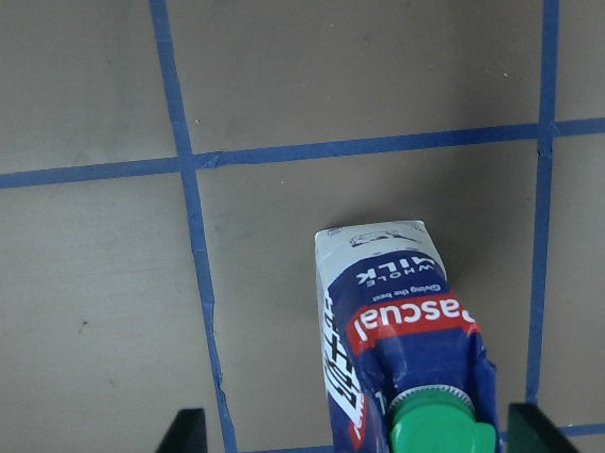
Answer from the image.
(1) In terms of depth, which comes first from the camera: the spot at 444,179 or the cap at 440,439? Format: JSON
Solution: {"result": "cap at 440,439"}
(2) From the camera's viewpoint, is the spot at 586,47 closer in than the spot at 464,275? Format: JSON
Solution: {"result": true}
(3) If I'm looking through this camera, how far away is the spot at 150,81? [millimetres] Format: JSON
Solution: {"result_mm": 320}
